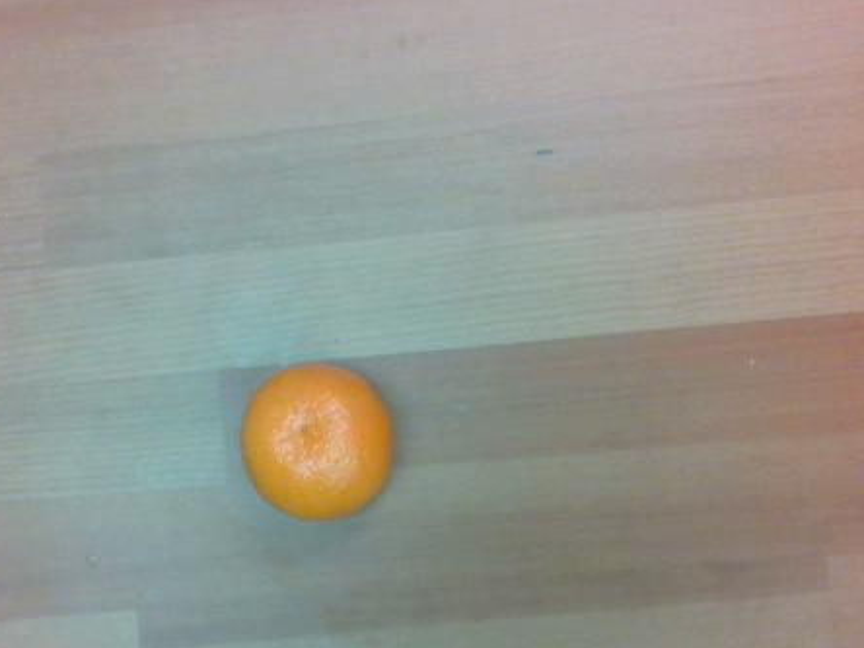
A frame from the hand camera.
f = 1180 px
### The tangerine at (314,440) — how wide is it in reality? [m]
0.050 m

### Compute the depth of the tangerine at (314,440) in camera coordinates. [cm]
37.4 cm

